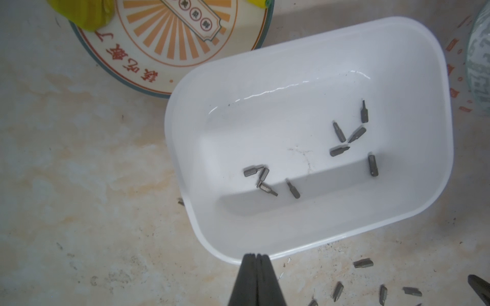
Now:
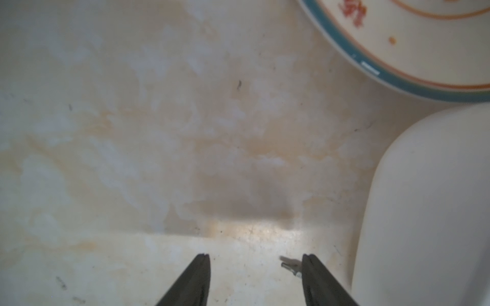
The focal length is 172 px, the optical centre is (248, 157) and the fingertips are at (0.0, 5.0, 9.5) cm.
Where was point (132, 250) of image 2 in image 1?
[93, 215]
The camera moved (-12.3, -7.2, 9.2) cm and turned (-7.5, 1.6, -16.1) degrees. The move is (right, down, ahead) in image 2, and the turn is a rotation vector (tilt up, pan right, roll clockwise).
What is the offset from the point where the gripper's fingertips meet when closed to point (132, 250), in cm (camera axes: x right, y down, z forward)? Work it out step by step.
Match in image 1: (93, 215)
Lens distortion: small
With the camera's turn undone = (93, 215) rotated by (7.5, -1.6, 16.1) degrees = (80, 147)
Parallax in y = 147 − 250 = -103 px
Pixels from centre = 147 − 157 = -10 px
Depth = (focal length × move down − pixels from centre × move ahead) ÷ parallax = (172 × (-7.2) − (-10) × 9.2) ÷ (-103) = (-1238.4 − (-92)) ÷ (-103) = -1146.4 ÷ (-103) = 11.1 cm
Right of the camera ≈ -7.5 cm
Down from the camera ≈ 5.5 cm
From the fingertips = (right, down, depth) − fingertips = (-7.5, 5.5, 11.1) − (0.0, 5.0, 9.5) = (-7.5, 0.5, 1.6) cm
Between the fingers? no
